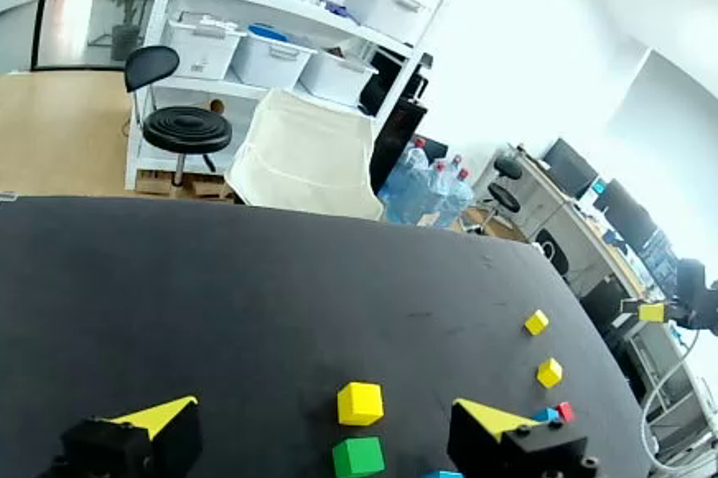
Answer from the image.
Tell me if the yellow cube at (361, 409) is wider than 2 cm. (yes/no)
yes
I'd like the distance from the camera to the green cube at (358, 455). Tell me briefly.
Maybe 24.8 cm.
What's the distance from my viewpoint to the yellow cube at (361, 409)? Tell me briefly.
Close to 27.9 cm.
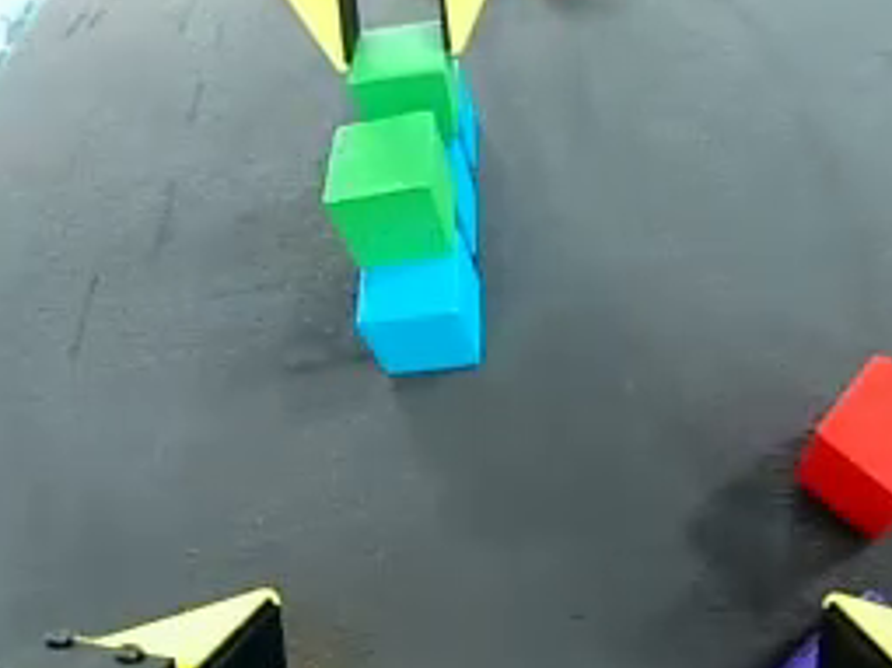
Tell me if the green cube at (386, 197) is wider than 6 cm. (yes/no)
no
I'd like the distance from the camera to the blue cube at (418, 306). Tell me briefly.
Maybe 20.0 cm.
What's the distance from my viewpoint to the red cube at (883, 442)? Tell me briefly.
Close to 16.3 cm.
